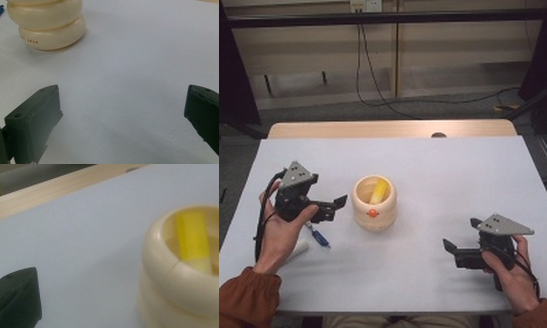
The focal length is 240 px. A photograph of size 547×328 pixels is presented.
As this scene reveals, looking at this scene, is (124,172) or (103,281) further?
(124,172)

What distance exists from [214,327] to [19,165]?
153.9 centimetres

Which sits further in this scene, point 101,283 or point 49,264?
point 49,264

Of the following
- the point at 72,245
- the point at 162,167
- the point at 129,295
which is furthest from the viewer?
the point at 162,167

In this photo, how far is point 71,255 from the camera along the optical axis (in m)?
0.29

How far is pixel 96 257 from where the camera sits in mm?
286

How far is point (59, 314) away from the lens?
0.749 ft

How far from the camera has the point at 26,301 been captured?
0.260 ft

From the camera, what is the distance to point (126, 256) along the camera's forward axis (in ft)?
0.94

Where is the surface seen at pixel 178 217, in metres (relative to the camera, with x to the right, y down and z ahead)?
(0.055, -0.023, 0.187)

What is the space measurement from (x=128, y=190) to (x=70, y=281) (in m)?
0.21

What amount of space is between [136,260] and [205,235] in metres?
0.10

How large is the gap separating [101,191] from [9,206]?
159 mm

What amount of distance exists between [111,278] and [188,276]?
131mm

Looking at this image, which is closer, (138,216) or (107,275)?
(107,275)

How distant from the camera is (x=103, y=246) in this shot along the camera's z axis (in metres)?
0.30

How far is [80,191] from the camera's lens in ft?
1.31

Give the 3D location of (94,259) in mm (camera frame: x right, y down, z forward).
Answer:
(-18, 17, 283)

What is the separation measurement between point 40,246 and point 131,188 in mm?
190

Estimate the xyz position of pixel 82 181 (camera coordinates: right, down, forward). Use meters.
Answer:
(-0.052, -0.124, 0.471)

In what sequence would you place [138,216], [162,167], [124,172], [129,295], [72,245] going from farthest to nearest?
[124,172] > [162,167] > [138,216] > [72,245] > [129,295]

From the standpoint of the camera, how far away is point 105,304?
23.5 centimetres

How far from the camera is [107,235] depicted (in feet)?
1.03
